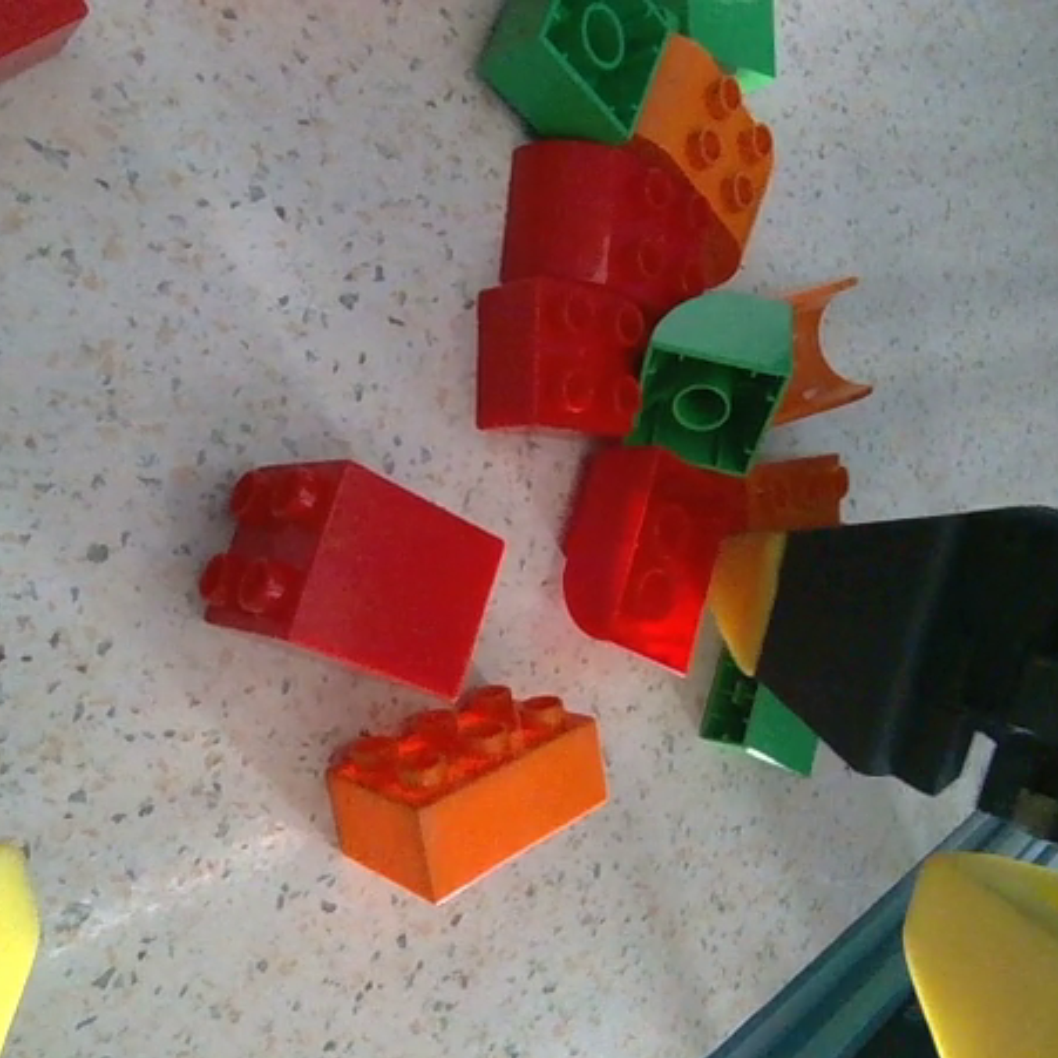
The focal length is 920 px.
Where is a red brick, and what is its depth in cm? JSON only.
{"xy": [362, 575], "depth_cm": 15.2}
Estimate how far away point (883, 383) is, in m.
0.33
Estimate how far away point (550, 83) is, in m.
0.19
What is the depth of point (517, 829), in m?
0.18
